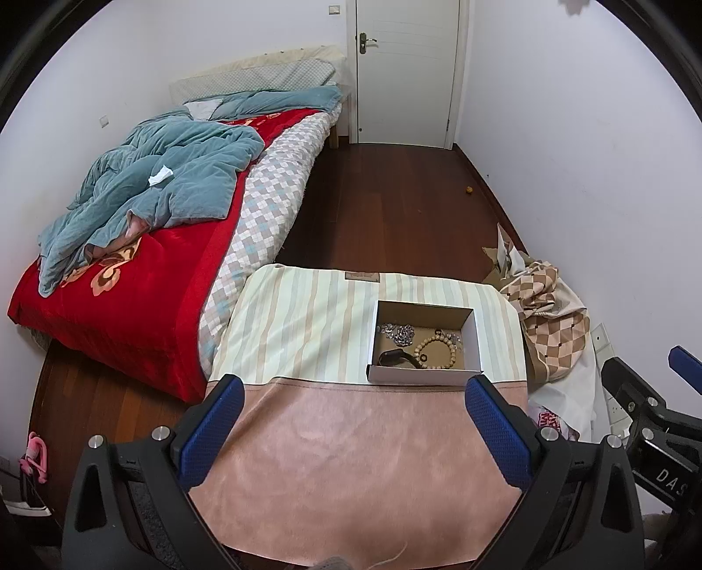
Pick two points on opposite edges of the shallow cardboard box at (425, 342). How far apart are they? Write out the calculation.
Actual size ≈ 13.8 cm
Endpoints: (423, 385), (428, 304)
Size in the image = √((428 − 423)² + (385 − 304)²) = 81 px
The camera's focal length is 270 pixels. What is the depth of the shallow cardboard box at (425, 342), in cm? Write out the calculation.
Distance = focal length × actual size / size in the image = 270 × 13.8 / 81 = 46.0 cm
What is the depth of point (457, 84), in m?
1.567
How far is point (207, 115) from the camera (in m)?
1.468
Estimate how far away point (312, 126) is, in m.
1.173
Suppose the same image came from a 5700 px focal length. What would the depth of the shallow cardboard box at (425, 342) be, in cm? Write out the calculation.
Distance = focal length × actual size / size in the image = 5700 × 13.8 / 81 = 971.1 cm
